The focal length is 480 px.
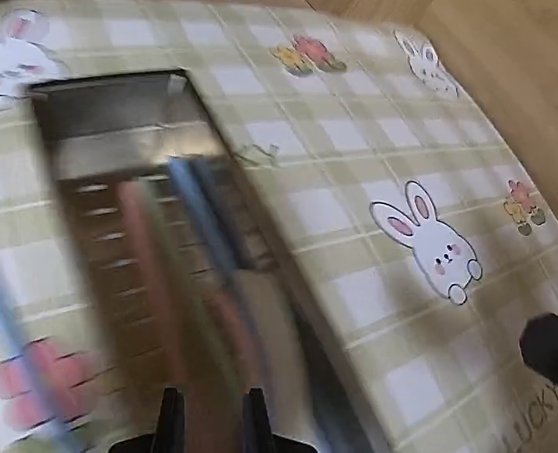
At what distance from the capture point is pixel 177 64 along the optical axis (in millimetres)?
328

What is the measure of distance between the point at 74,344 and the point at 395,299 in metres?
0.19

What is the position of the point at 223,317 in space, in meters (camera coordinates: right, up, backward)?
(-0.026, -0.044, -0.227)

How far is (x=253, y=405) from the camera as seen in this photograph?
4.28 inches

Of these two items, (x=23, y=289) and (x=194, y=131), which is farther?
(x=194, y=131)

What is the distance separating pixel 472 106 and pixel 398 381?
0.38m

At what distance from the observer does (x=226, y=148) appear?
0.789 ft

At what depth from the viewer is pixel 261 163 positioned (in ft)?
0.99

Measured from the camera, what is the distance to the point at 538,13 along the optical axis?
0.43 meters

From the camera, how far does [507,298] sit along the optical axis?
0.34 meters

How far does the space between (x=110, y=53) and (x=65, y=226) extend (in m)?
0.15

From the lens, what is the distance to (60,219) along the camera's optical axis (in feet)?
0.71

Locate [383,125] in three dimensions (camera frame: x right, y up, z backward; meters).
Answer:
(0.089, 0.085, -0.393)

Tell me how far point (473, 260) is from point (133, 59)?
0.944ft

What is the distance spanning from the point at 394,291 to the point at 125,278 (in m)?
0.16

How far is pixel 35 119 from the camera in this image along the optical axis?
0.20 metres

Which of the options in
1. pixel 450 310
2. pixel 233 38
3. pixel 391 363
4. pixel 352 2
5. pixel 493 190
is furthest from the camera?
pixel 352 2

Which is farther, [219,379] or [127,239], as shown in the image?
[127,239]

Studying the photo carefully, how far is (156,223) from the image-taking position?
0.796 feet

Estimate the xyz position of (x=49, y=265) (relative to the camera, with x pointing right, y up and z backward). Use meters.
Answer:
(-0.107, -0.017, -0.206)

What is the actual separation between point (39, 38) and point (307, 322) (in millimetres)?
260

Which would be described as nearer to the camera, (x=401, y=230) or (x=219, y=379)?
(x=219, y=379)

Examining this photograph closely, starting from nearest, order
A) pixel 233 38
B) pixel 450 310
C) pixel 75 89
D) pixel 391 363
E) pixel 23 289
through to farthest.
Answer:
pixel 23 289 → pixel 75 89 → pixel 391 363 → pixel 450 310 → pixel 233 38
